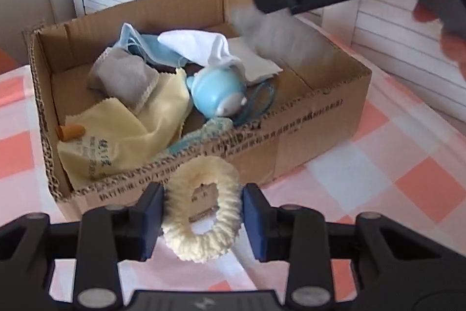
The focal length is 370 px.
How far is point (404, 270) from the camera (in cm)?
6.1
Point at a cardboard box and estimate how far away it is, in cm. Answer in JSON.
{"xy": [318, 105], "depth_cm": 25.5}
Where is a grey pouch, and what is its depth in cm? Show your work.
Position in the image: (122, 75)
Endpoints: (111, 97), (136, 56)
Size in pixels = √((136 - 111)² + (97 - 56)²) = 48 px
Actual size ≈ 4.5 cm
Depth = focal length · actual size / size in pixels = 370 · 4.5 / 48 = 34.7 cm
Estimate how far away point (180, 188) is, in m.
0.15
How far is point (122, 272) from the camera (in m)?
0.23
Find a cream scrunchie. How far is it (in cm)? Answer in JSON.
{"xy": [203, 169], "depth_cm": 15.2}
